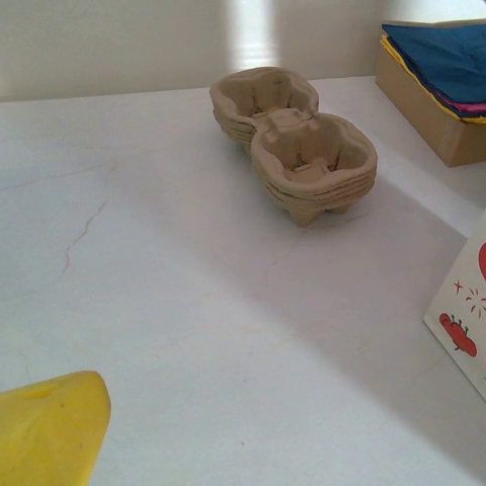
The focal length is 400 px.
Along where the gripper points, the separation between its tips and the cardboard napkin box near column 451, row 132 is 37.6 cm.
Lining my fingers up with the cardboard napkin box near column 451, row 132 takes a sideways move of 16.2 cm right.
